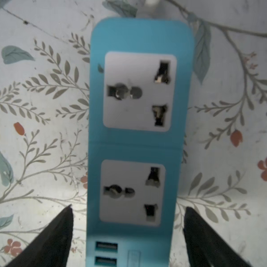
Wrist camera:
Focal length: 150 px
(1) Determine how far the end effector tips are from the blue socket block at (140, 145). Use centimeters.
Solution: Close to 4.7 cm.
